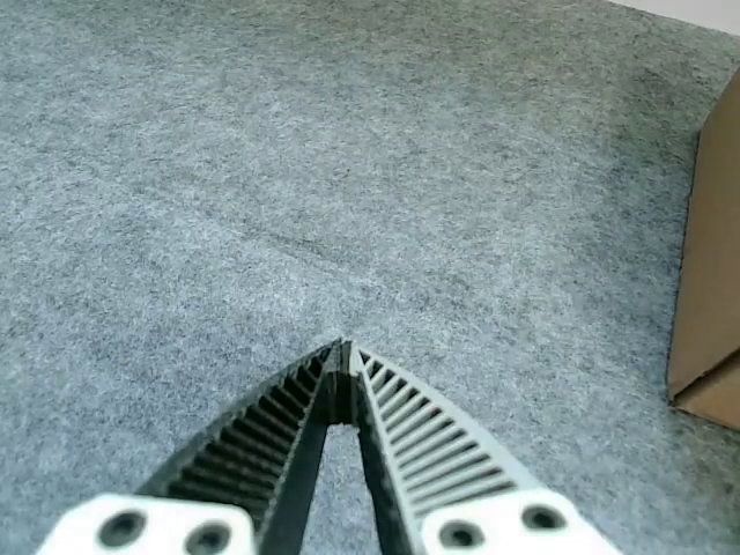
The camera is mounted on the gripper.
**Give the depth of pixel 494,158 relative to the camera. Tell me briefly.**
Somewhere near 26.4 centimeters.

**Give the depth of pixel 431,152 relative to the camera. Tell me briefly.**
Somewhere near 26.5 centimeters.

**Give the depth of pixel 226,121 relative to the camera. Tell me briefly.**
Somewhere near 26.8 centimeters.

**Give the depth of pixel 692,428 relative to the camera. Tell me briefly.**
Somewhere near 18.8 centimeters.

**Give the depth of pixel 641,390 relative to the camera. Tell me briefly.**
Somewhere near 19.7 centimeters.

**Give the depth of pixel 613,355 relative to the camera. Tell me briefly.**
Somewhere near 20.4 centimeters.

**What is the depth value of pixel 505,119? Tell me briefly.**
Roughly 28.3 centimeters.

**Distance, pixel 692,428 to pixel 431,152? Tell me briefly.**
They're about 16.4 centimeters apart.

